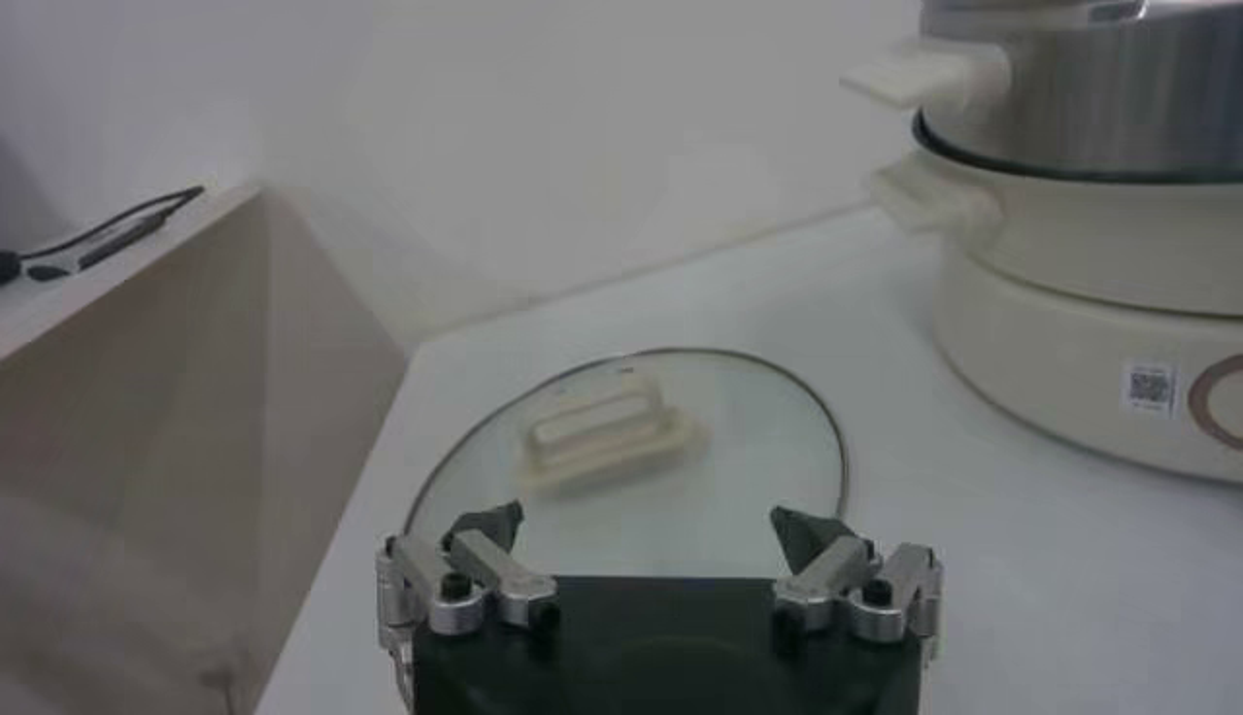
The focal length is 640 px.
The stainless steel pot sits 22.9 cm from the camera.
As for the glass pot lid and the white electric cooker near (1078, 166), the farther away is the glass pot lid.
